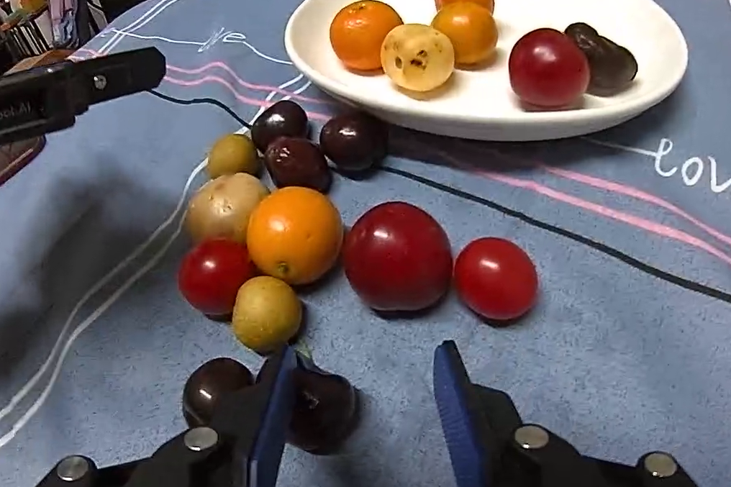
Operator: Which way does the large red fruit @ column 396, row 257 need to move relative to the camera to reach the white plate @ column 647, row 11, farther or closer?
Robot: farther
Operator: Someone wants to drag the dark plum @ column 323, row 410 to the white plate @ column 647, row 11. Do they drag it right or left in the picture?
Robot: right
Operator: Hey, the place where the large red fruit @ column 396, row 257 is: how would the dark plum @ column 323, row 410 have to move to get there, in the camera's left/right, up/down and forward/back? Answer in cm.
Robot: 2.3 to the right, 4.5 up, 1.9 forward
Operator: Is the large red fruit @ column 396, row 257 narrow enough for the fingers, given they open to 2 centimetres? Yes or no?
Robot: No.
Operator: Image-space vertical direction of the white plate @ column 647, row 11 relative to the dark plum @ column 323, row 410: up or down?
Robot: up
